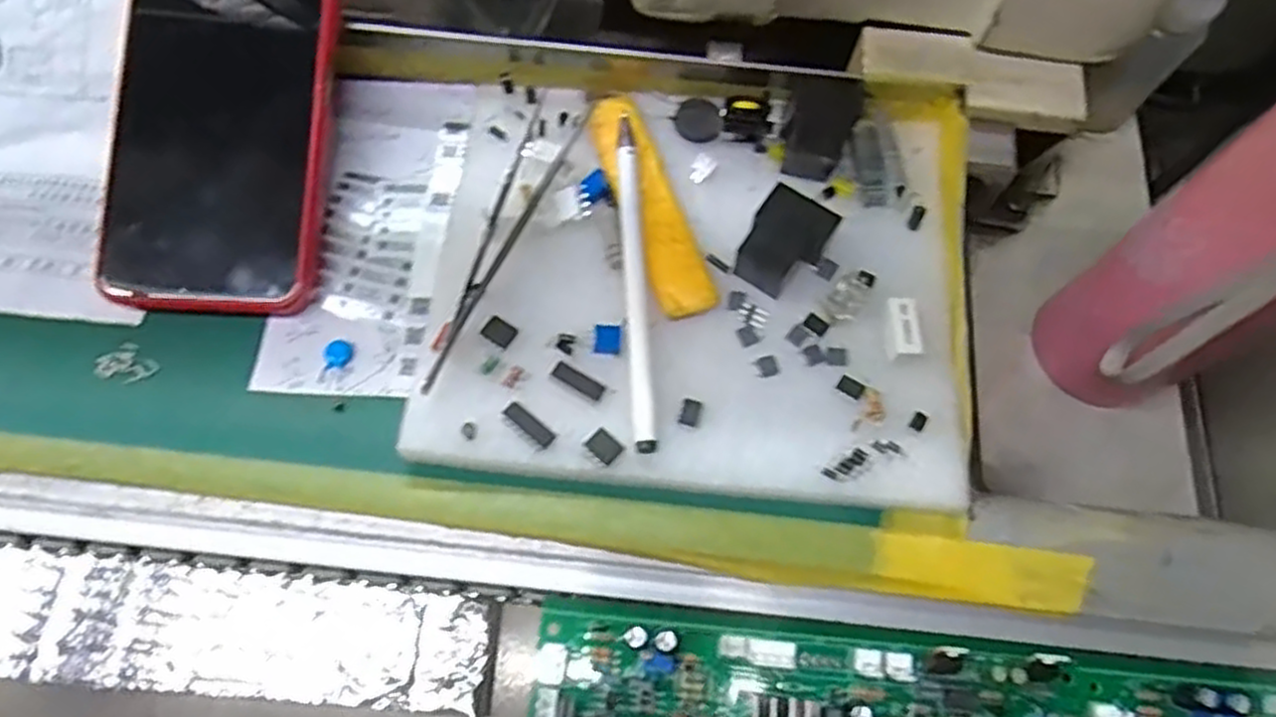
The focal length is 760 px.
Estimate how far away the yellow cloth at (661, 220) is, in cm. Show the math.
Edge pixels: (603, 98), (694, 314)
Actual size across the view ≈ 8.8 cm
Size in pixels = sqrt((694 - 603)^2 + (314 - 98)^2) = 234 px
Distance = focal length * actual size / size in pixels = 760 * 8.8 / 234 = 28.6 cm
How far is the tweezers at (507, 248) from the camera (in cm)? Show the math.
Edge pixels: (589, 104), (419, 391)
Actual size across the view ≈ 12.0 cm
Size in pixels = sqrt((589 - 419)^2 + (391 - 104)^2) = 334 px
Distance = focal length * actual size / size in pixels = 760 * 12.0 / 334 = 27.3 cm
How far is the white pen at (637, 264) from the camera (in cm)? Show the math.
Edge pixels: (624, 117), (644, 453)
Actual size across the view ≈ 12.0 cm
Size in pixels = sqrt((644 - 624)^2 + (453 - 117)^2) = 337 px
Distance = focal length * actual size / size in pixels = 760 * 12.0 / 337 = 27.1 cm
